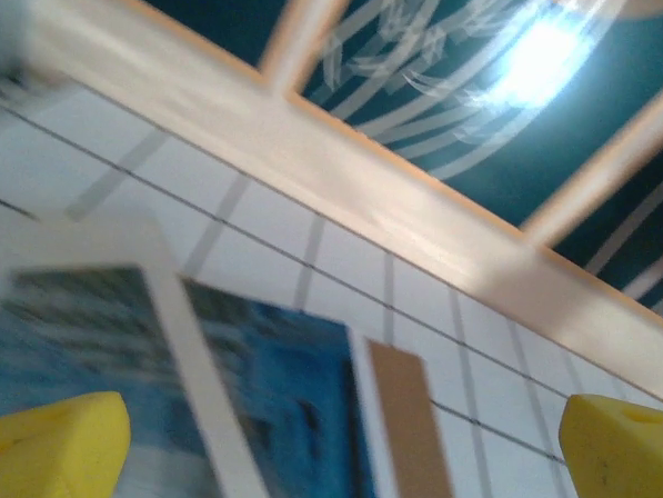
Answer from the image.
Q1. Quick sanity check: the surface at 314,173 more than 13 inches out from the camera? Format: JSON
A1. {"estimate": true}

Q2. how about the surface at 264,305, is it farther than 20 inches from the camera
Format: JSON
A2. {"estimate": false}

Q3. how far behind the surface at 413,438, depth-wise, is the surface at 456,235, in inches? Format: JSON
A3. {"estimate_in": 6.8}

